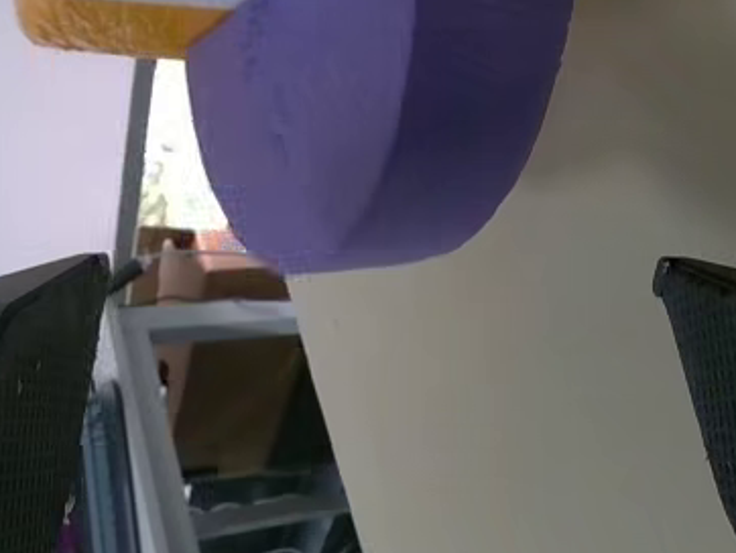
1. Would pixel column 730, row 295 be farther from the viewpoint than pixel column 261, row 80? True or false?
false
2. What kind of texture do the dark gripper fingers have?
A fine grid of small ridges
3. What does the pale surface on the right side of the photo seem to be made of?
It's hard to tell for certain, but it looks like a smooth painted or laminated board.
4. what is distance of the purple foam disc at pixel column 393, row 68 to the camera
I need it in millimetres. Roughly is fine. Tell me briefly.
About 100 millimeters from the camera.
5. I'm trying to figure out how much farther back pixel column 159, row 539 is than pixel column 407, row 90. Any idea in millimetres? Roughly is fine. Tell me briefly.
Pixel column 159, row 539 sits 749 millimeters further back.
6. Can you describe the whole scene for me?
A large purple rounded object hangs into the top of the view, next to something orange-yellow, with a plain pale surface filling much of the right side. Dark gripper fingers show at the left and right edges. On the left, behind these, there is a light grey frame, some brown shapes and a bright area.
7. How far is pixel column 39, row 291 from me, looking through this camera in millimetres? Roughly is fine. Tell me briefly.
80 millimeters, roughly.
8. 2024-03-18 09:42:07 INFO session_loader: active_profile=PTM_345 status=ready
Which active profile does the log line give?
The active profile is PTM_345.
